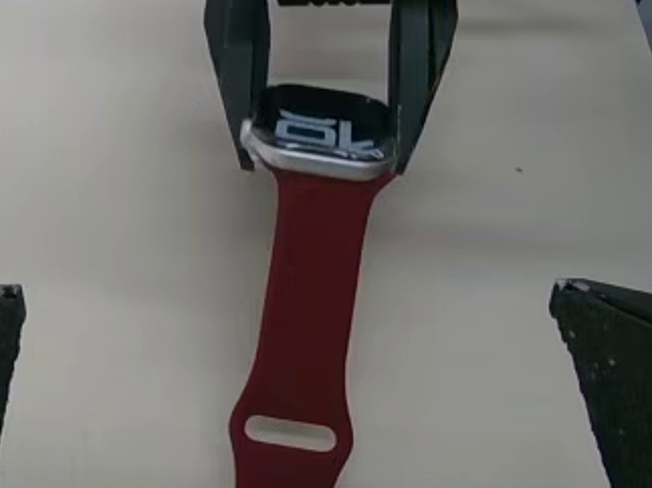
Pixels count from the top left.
The spot at pixel x=358, y=440 — depth? (in centimetres)

19.9 cm.

What distance separates the spot at pixel x=554, y=253 from the camera? (in centimetres)

24.4 cm.

At what distance from the camera does the spot at pixel x=556, y=51 appear? (in centimetres)

32.3 cm.

The spot at pixel x=219, y=247: more than 40 cm from the lens or not? Answer yes or no.

No.

The spot at pixel x=430, y=299 is how far from the camera? (in centimetres)

22.8 cm.

Depth to the spot at pixel x=219, y=464, please. (in centimetres)

19.5 cm.

Depth reading at the spot at pixel x=402, y=89? (in centimetres)

19.9 cm.

